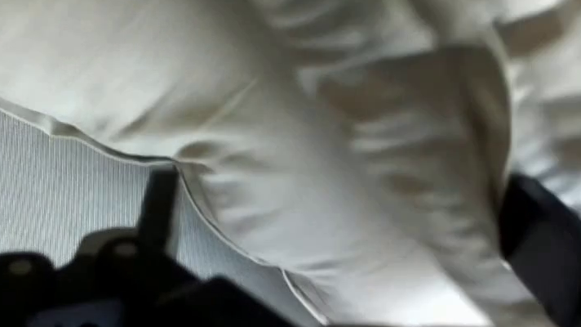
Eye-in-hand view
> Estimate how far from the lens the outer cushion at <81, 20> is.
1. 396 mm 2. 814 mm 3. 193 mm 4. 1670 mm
3.
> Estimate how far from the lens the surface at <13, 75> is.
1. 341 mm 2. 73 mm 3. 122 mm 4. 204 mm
4.
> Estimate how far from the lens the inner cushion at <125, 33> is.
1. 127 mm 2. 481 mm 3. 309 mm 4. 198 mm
4.
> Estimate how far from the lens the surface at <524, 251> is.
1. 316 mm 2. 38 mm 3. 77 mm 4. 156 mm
4.
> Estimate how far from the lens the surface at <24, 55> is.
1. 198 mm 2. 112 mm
1.
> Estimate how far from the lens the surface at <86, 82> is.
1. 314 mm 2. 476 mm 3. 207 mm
3.
